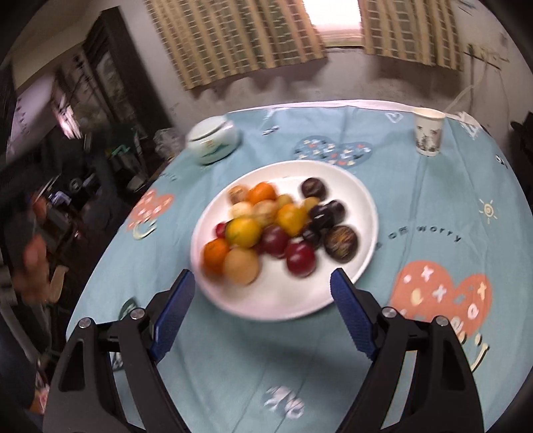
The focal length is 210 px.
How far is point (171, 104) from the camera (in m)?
1.308
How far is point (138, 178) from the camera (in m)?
2.054
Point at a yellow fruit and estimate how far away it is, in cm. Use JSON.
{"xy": [243, 231], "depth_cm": 23.2}
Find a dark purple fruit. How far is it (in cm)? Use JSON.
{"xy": [328, 213], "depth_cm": 24.3}
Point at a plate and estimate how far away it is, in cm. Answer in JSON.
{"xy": [273, 300], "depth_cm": 22.4}
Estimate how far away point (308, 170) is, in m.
0.323
